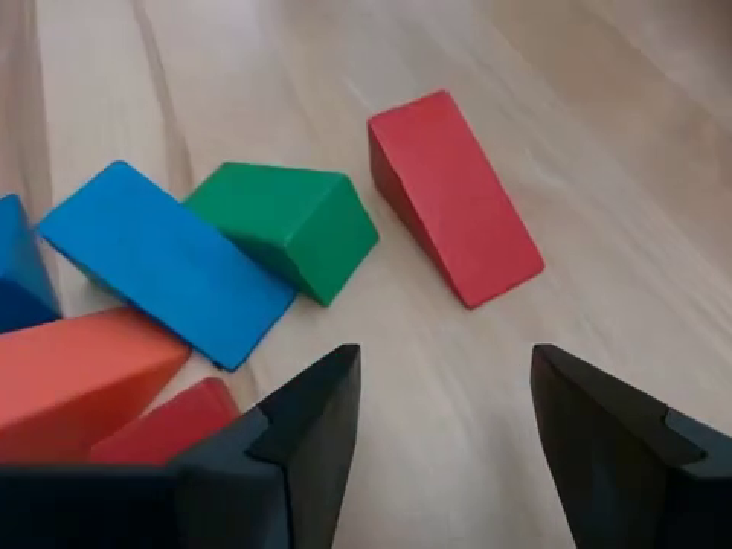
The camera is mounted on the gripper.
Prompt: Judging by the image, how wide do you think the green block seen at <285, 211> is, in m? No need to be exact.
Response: About 0.03 m

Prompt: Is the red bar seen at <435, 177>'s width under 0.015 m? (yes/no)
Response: No

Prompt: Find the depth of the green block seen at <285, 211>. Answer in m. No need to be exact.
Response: About 0.14 m

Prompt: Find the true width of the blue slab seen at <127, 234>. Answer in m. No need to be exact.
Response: About 0.03 m

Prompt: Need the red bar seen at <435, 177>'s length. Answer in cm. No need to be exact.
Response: About 6 cm

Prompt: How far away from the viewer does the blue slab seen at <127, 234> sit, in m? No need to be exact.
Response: About 0.13 m

